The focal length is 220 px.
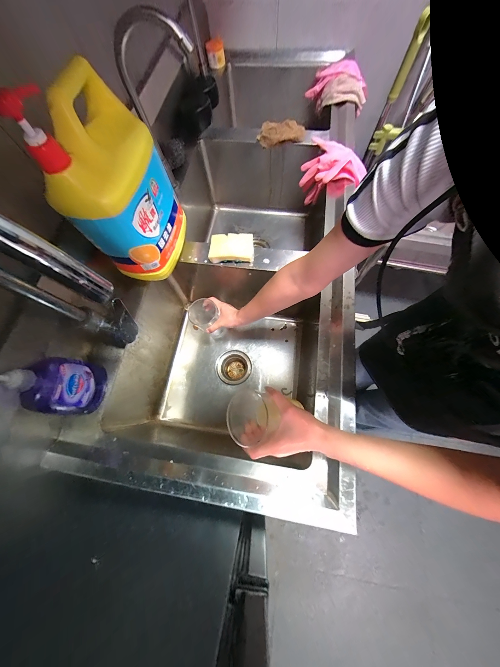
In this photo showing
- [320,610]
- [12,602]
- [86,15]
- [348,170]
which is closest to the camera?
[12,602]

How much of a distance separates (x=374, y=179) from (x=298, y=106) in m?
1.27

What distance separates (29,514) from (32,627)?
14.4 centimetres

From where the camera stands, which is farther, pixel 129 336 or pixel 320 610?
pixel 320 610

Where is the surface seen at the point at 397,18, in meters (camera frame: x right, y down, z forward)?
(0.611, -1.305, 0.901)

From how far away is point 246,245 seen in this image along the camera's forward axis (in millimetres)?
533

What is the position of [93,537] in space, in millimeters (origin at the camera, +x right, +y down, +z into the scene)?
(-228, 298, 318)

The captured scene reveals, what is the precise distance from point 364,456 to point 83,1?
0.75 m

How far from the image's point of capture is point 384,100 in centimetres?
111.2

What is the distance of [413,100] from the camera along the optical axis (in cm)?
81.0

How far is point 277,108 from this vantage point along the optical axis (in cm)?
103.1

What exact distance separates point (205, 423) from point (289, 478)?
33.6cm

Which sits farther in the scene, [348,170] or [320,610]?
[320,610]

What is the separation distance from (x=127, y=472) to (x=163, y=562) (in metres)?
0.15

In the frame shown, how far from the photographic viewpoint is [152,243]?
42.6 centimetres

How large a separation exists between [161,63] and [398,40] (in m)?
1.09

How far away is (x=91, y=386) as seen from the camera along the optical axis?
41.5 cm

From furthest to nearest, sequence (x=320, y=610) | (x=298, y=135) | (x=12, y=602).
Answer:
(x=320, y=610) → (x=298, y=135) → (x=12, y=602)

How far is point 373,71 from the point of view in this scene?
101.9cm

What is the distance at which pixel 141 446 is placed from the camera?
0.42 meters

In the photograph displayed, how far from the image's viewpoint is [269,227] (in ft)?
2.92

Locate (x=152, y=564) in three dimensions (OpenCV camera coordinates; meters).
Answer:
(-0.131, 0.311, 0.293)

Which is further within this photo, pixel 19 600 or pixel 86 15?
pixel 86 15
